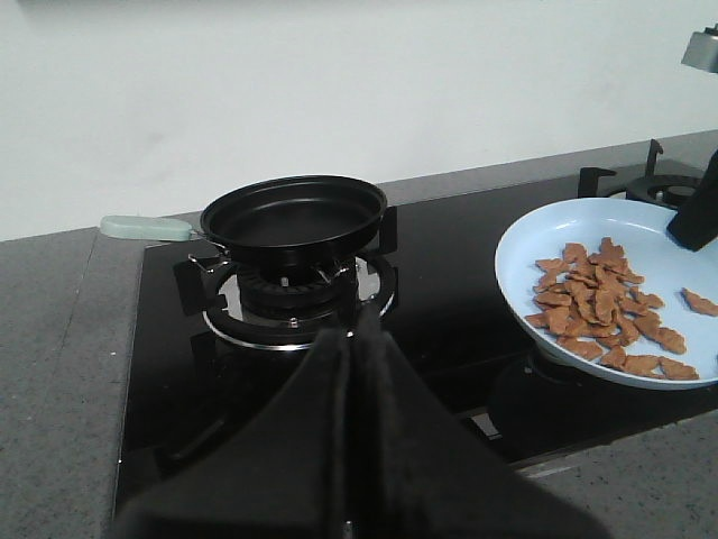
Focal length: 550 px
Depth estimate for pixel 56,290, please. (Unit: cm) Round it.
57cm
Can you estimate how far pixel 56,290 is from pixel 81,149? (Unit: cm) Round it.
19cm
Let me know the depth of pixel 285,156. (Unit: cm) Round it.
74cm
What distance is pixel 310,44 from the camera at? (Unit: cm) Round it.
69cm
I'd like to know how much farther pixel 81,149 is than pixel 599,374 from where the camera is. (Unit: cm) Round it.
33cm
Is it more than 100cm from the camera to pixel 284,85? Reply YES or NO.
NO
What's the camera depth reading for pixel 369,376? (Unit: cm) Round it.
10cm
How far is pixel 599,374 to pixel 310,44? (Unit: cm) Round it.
52cm
